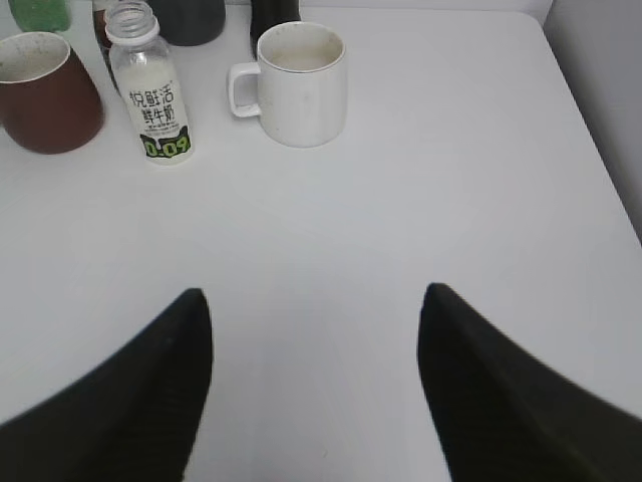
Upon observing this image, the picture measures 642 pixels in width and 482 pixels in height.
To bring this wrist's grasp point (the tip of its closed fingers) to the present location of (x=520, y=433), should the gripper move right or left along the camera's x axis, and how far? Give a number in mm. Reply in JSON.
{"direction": "right", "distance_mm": 29}

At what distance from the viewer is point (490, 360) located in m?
0.085

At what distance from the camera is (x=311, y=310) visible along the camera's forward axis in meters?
0.378

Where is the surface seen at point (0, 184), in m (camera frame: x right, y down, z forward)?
(-0.293, -0.035, 0.450)

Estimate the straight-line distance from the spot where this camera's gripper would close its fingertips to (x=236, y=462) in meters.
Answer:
0.238

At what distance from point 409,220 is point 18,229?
33.4 centimetres

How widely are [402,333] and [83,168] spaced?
32.7 cm

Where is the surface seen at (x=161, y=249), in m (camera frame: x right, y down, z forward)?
(-0.134, 0.022, 0.409)

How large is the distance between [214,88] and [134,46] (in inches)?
6.30

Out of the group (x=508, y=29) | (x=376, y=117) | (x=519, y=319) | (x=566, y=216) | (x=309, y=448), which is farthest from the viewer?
(x=508, y=29)

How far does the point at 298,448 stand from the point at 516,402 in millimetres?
278

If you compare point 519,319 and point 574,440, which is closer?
point 574,440

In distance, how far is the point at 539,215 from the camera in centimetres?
43.8

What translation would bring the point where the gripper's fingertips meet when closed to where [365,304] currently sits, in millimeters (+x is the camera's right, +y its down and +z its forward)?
(34, 38, 260)

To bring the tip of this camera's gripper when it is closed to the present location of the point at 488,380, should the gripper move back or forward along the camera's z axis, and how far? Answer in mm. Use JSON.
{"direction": "back", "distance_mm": 39}

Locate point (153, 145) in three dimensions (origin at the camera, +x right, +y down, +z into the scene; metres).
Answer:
(-0.152, -0.070, 0.445)

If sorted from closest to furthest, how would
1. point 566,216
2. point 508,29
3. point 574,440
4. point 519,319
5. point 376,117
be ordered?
1. point 574,440
2. point 519,319
3. point 566,216
4. point 376,117
5. point 508,29

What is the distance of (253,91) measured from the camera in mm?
534

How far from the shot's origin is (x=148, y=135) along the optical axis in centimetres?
43.6

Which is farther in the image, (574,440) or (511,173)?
(511,173)

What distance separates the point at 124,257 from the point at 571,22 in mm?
564

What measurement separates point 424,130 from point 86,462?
0.479m

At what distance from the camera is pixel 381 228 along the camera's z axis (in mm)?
425

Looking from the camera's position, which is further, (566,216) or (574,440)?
(566,216)

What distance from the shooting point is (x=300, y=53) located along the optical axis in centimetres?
49.4

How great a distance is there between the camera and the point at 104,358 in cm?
35.3

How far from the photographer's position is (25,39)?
0.458 metres
